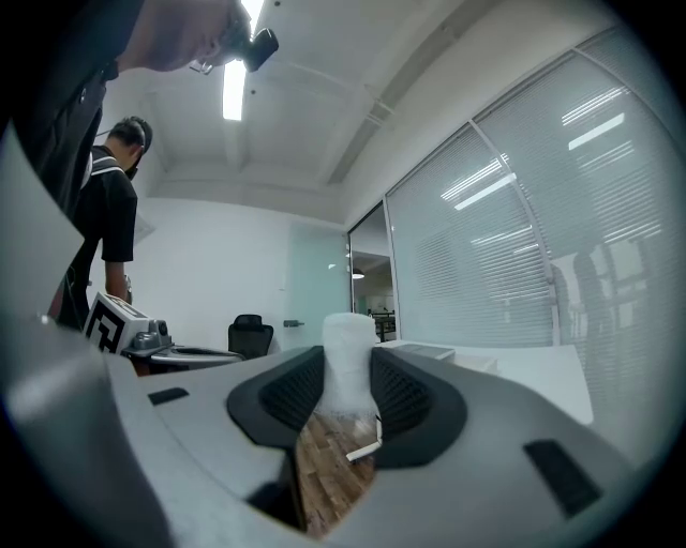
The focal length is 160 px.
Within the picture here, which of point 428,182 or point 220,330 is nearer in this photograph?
point 428,182

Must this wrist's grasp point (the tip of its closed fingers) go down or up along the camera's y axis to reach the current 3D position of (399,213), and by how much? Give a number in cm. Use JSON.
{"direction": "up", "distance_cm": 56.4}

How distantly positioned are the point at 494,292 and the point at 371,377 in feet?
3.10

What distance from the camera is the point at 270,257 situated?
1.78m

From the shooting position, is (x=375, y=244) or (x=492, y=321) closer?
(x=492, y=321)

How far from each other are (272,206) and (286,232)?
466 mm

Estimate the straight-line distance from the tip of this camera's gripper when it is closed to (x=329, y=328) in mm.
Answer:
13

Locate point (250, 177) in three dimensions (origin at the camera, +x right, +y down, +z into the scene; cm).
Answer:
(-135.9, -133.4, 194.7)

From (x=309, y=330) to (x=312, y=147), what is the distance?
2442 millimetres

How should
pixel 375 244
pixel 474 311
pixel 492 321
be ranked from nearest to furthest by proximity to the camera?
pixel 492 321, pixel 474 311, pixel 375 244

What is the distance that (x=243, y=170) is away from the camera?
192.4 cm

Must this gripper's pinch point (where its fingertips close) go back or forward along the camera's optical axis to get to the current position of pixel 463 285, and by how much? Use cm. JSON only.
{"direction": "forward", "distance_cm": 72.6}

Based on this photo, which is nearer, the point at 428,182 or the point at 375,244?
the point at 428,182

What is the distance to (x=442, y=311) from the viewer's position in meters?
0.94

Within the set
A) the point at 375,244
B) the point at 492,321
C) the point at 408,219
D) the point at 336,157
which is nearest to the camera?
the point at 492,321

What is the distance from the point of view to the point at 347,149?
6.564ft

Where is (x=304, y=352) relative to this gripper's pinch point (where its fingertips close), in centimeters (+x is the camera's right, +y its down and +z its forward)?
(-1.9, 0.2, -0.8)

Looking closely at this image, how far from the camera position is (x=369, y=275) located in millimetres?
2815

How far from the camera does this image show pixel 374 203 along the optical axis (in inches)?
66.69

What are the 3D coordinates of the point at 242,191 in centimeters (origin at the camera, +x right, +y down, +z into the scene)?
(-138.3, -106.9, 185.6)

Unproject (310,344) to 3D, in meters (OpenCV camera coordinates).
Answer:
(-0.394, 0.850, 1.728)

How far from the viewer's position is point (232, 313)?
1.48m

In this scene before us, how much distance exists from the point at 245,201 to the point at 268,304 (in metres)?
1.37

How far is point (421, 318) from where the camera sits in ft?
3.56

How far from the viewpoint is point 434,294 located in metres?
1.01

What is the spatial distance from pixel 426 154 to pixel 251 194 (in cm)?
209.7

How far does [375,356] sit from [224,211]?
230.6 cm
